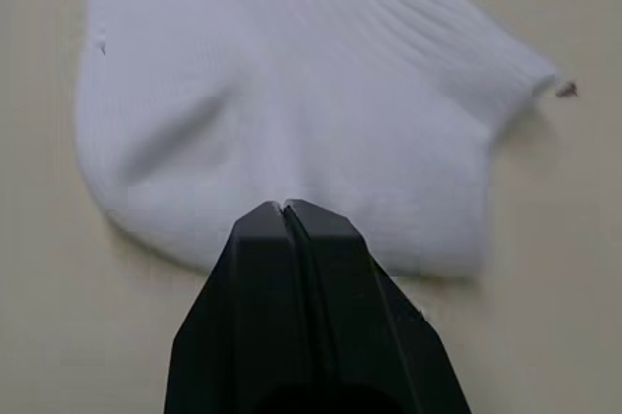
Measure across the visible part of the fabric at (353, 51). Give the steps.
True size ≈ 10.2 cm
Endpoints: (83, 51), (534, 51)
Size in the image = 534 - 83 = 451 px
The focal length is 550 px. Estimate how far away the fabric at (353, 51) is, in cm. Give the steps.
Depth = focal length * true size / size in the image = 550 * 10.2 / 451 = 12.4 cm
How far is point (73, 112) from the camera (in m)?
0.115
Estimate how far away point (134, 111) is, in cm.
11.0
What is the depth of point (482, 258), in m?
0.104
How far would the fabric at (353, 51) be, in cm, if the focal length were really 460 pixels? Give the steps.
Depth = focal length * true size / size in the image = 460 * 10.2 / 451 = 10.4 cm
